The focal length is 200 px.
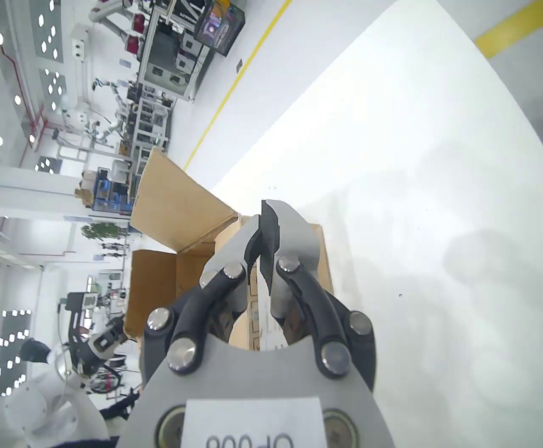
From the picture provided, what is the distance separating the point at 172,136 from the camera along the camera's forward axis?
4.477 m

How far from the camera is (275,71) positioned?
1.562 metres

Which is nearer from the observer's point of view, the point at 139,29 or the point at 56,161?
the point at 139,29

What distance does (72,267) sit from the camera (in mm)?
5541

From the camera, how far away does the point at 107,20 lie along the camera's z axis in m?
2.429

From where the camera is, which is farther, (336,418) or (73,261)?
(73,261)

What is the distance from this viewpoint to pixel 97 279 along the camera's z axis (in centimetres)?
578.6

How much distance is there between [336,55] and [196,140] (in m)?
2.385

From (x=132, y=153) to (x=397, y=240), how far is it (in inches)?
217.26

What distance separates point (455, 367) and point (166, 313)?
28.3 cm

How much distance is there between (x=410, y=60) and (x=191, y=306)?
14.14 inches

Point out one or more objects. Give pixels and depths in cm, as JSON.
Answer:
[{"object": "box", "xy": [169, 219], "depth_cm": 33.7}]

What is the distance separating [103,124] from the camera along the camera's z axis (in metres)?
4.798

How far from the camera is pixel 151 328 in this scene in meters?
0.066

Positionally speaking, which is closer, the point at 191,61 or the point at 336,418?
the point at 336,418

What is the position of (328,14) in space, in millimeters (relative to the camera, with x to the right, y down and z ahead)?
(409, -1226, 1153)

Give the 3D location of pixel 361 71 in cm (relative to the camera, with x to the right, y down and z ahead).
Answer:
(15.2, -21.9, 29.8)

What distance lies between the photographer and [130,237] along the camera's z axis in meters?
5.915
